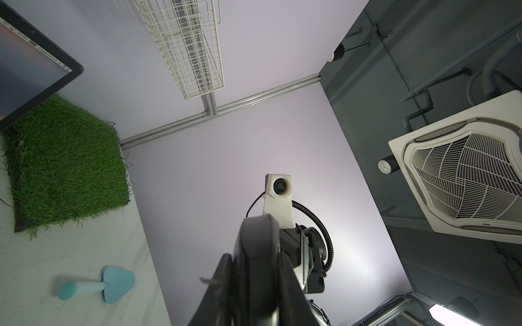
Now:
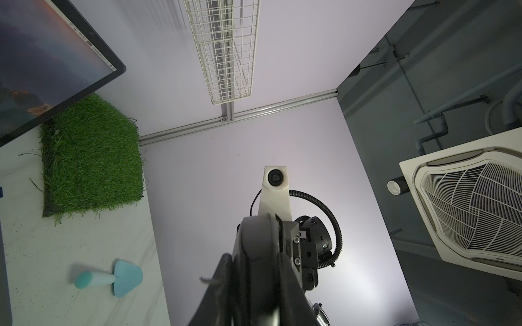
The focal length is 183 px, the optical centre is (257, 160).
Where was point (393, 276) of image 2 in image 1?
[385, 252]
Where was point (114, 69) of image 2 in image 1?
[70, 70]
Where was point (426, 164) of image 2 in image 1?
[414, 140]
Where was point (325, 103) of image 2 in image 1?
[310, 88]
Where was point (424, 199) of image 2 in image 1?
[414, 175]
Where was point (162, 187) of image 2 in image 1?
[151, 189]
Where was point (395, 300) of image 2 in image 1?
[389, 274]
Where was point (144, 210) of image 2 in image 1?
[133, 215]
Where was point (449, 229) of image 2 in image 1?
[438, 201]
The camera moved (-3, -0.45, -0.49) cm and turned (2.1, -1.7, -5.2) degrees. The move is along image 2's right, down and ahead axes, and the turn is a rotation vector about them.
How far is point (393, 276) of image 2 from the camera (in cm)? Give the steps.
Same point in image 1: (385, 252)
Lens distortion: small, but non-square pixels can throw off triangulation
Depth by eye ≈ 79.6 cm
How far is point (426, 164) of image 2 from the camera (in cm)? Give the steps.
Same point in image 1: (414, 140)
Lens distortion: small
With the camera's turn undone = (414, 140) rotated by (-2.1, 1.7, 5.2) degrees = (424, 161)
Shift in y = 161 - 164 = -3 px, too small to triangulate
Depth by eye ≈ 169.0 cm
